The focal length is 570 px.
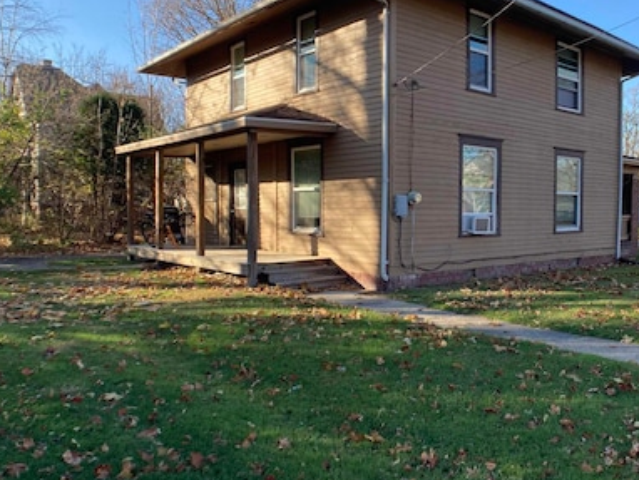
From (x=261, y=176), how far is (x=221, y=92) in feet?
10.1

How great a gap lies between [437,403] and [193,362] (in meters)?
2.37

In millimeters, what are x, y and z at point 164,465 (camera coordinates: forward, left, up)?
(3371, 856, -1273)

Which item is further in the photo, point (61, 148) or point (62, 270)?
point (61, 148)

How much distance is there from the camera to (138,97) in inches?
827

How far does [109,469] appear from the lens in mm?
3369

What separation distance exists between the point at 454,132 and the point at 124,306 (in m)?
6.26

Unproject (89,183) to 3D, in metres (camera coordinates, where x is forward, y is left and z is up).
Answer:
(18.47, 6.90, 1.74)

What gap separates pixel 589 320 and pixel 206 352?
4.85 metres

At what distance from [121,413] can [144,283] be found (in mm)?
6427

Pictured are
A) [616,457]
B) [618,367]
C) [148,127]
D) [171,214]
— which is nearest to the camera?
[616,457]

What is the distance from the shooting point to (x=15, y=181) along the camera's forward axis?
56.2 ft

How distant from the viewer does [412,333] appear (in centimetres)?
648

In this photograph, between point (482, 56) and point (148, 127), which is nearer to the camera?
point (482, 56)

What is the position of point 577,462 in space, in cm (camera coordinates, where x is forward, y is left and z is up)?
(319, -152, -131)

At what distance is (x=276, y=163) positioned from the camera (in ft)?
41.1

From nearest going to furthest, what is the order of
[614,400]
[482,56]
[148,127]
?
[614,400] → [482,56] → [148,127]

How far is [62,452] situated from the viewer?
360 cm

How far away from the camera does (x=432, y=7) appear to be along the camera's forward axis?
986 centimetres

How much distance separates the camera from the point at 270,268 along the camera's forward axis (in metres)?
10.0

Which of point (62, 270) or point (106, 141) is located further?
point (106, 141)

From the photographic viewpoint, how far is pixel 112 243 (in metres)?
18.5

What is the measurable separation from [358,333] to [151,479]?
3.51 m
